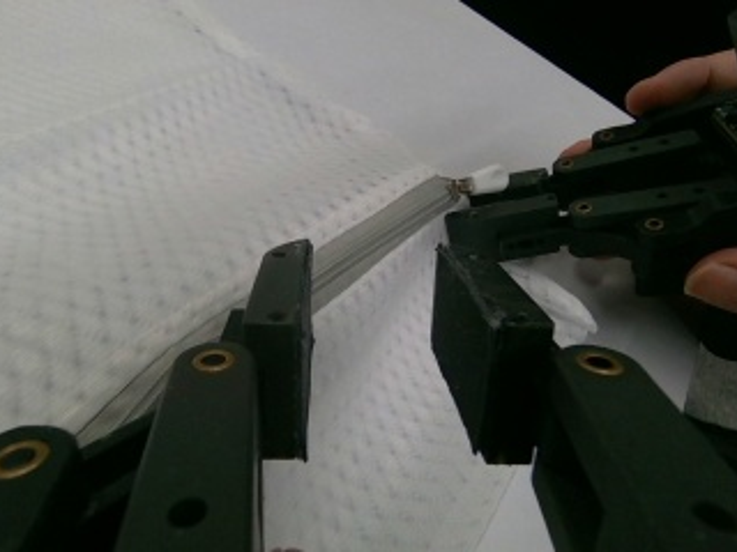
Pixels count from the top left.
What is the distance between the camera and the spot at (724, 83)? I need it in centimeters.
19.2
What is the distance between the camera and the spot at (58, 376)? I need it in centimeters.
10.1
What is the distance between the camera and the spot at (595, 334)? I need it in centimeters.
21.6
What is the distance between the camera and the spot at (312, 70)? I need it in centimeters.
25.0
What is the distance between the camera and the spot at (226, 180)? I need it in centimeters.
18.1
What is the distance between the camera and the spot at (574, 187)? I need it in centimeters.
19.3
